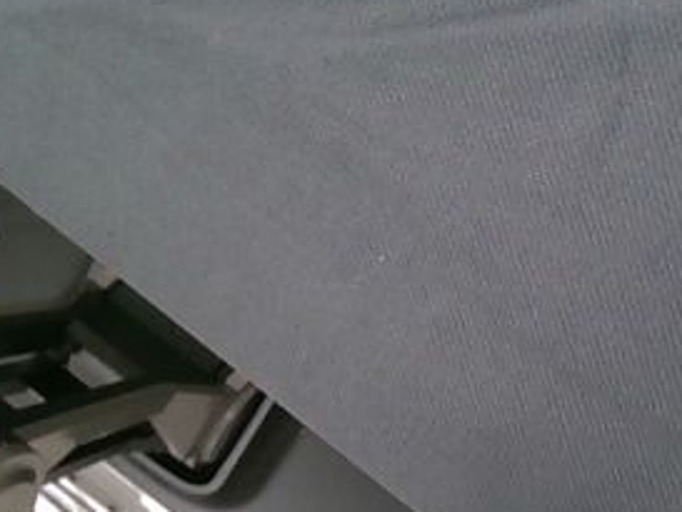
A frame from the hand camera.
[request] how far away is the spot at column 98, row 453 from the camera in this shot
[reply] 72.7 centimeters.
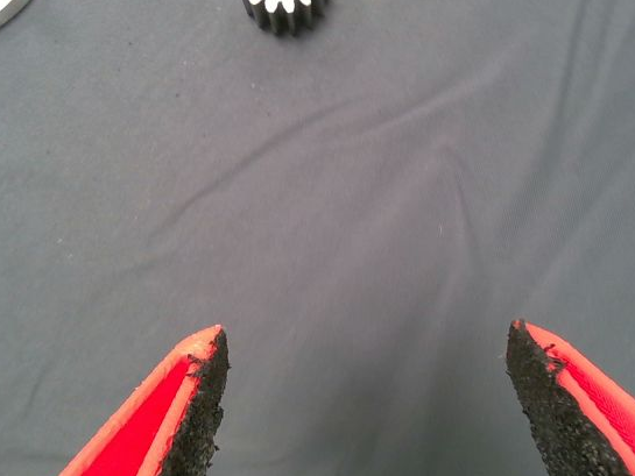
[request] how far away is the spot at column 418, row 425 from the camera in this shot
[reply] 22.4 centimeters.
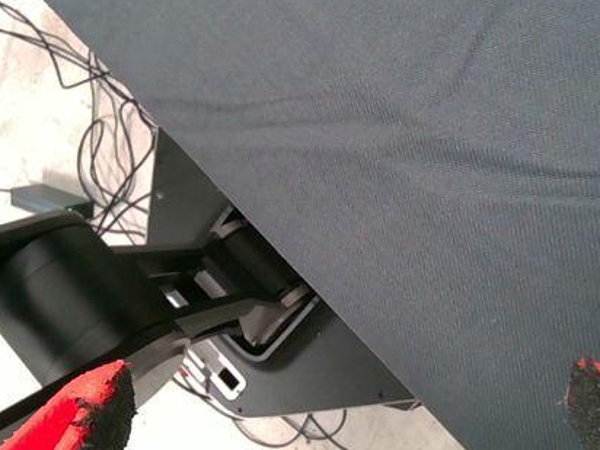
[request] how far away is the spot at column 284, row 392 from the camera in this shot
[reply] 95.4 centimeters.
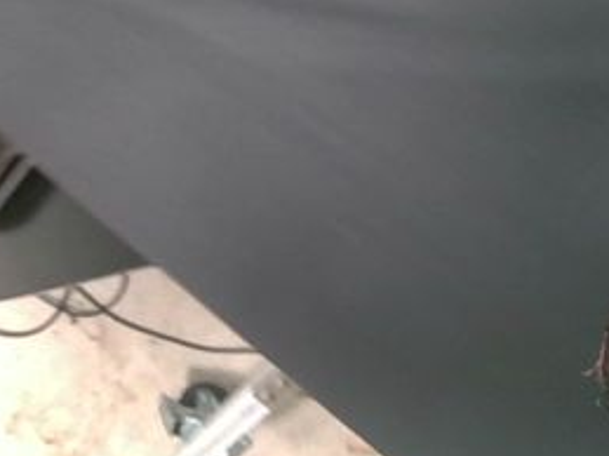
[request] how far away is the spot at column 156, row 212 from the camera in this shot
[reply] 20.7 centimeters.
